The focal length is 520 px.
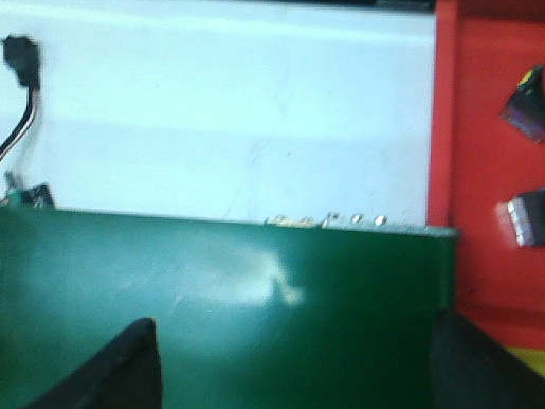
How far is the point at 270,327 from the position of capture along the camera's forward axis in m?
0.291

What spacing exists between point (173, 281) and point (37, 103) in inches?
7.35

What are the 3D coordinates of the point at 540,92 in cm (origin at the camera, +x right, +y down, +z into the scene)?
(16.4, -6.8, 31.6)

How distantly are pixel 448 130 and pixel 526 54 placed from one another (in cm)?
9.8

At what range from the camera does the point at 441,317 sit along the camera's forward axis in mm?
107

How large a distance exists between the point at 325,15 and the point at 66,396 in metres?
0.355

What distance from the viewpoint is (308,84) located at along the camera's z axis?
379mm

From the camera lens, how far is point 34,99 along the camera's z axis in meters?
0.386

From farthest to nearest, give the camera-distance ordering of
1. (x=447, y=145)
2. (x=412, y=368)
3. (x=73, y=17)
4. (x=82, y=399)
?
(x=73, y=17) → (x=447, y=145) → (x=412, y=368) → (x=82, y=399)

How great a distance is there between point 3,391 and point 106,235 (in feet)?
0.334

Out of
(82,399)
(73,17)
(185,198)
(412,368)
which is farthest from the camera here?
(73,17)

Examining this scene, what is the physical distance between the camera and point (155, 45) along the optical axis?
0.391 metres

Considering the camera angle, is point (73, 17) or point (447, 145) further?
point (73, 17)

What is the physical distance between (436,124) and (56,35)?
28.2cm

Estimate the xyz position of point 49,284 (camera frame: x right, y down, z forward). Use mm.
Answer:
(-126, 45, 302)

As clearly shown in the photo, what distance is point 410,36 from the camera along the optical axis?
14.96 inches

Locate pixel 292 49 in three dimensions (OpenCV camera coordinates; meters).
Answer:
(0.015, -0.113, 0.384)

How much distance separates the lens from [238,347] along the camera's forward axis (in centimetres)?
29.1

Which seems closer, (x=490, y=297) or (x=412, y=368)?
(x=412, y=368)

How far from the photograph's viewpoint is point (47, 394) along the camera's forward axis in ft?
0.273

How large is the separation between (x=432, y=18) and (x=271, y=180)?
0.168 meters

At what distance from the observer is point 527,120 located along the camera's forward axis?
1.129 feet

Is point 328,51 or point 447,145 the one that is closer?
point 447,145
